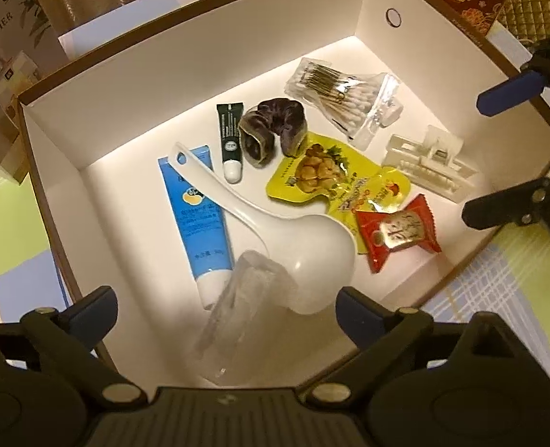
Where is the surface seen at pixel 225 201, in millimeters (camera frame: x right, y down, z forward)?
(-39, -17, 278)

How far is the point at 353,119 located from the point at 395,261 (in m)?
0.13

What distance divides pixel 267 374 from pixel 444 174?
0.21 meters

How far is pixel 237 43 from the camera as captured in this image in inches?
11.08

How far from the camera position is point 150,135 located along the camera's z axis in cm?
31.3

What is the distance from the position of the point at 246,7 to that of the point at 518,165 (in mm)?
272

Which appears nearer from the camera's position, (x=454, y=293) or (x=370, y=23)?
(x=454, y=293)

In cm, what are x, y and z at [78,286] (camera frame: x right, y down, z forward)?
(-9.9, 3.4, 16.0)

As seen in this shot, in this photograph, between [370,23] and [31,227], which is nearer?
[31,227]

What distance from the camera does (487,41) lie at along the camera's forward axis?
0.23m

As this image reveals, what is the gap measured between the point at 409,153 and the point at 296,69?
131 millimetres

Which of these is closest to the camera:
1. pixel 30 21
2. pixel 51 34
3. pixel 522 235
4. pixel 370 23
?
pixel 30 21

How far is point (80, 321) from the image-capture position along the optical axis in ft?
0.31

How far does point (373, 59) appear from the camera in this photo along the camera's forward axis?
1.176ft

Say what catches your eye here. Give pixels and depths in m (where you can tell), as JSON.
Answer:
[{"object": "blue tube", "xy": [193, 215], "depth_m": 0.272}, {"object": "clear plastic cup", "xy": [239, 311]}, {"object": "red candy", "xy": [397, 232], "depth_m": 0.267}, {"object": "white spoon", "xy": [282, 229], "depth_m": 0.274}, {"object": "small black tube", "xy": [230, 138], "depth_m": 0.301}]

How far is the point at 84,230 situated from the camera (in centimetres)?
22.4

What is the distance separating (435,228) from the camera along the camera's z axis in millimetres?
293

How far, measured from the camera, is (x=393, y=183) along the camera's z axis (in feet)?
0.96
